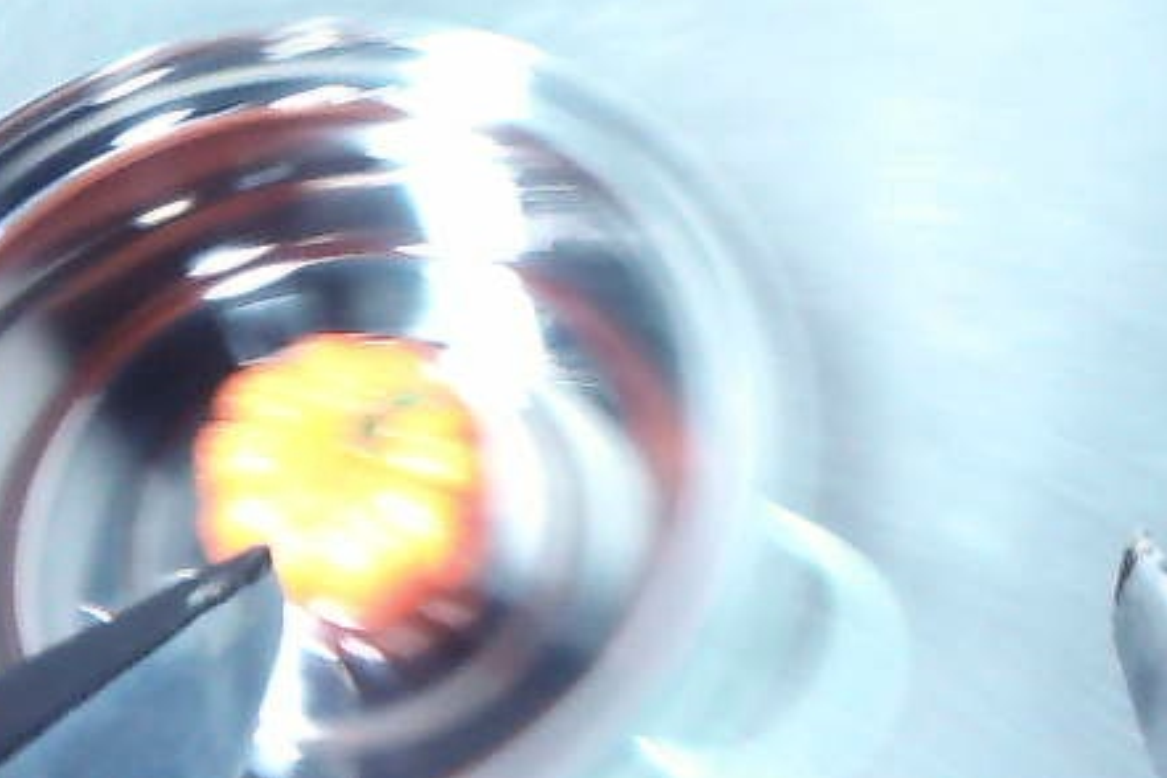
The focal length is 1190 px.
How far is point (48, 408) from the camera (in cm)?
33.9
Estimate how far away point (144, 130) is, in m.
0.320
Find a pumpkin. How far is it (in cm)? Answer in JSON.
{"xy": [340, 445], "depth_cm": 30.8}
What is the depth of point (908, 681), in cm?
41.0
